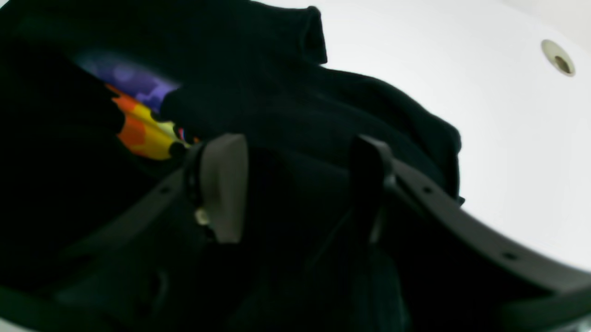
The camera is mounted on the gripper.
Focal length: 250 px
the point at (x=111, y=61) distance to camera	18.4 cm
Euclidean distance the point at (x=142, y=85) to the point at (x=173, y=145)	4.6 cm
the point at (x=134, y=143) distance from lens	18.8 cm
